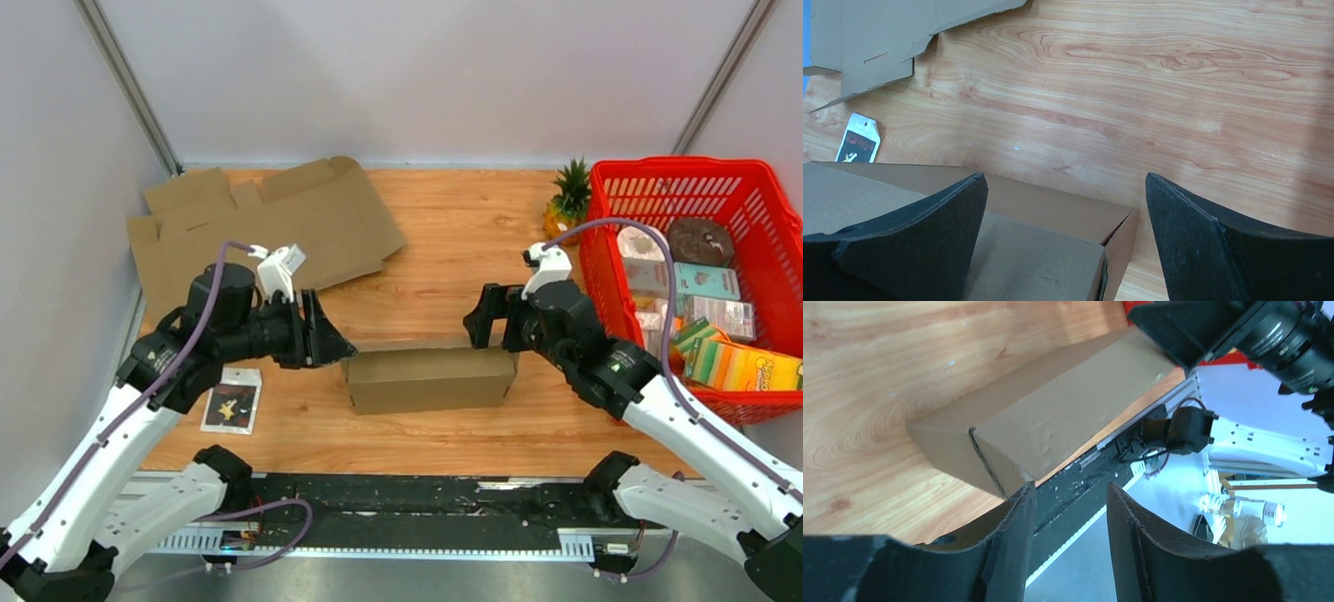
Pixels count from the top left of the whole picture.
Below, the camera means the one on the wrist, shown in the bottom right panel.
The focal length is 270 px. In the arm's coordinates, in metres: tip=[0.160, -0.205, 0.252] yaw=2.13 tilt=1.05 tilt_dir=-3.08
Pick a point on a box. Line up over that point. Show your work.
Box: pixel (1053, 420)
Spot straight below the gripper: (943, 462)
Offset right in the picture ≈ 0.014 m
Offset up in the picture ≈ 0.040 m
Picture right, in the arm's axes = (cos(yaw), sin(yaw)) = (cos(2.13), sin(2.13)) = (-0.531, 0.848)
Picture up, in the arm's axes = (-sin(yaw), cos(yaw)) = (-0.848, -0.531)
Move = offset right × picture right + offset up × picture up = 0.014 × (-0.531, 0.848) + 0.040 × (-0.848, -0.531) = (-0.041, -0.009) m
Goal = tip + move = (0.160, -0.205) + (-0.041, -0.009) = (0.119, -0.214) m
Length of the move = √((-0.041)² + (-0.009)²) = 0.042 m
Lined up before moving (within 0.02 m)? 0.042 ≥ 0.02, so no
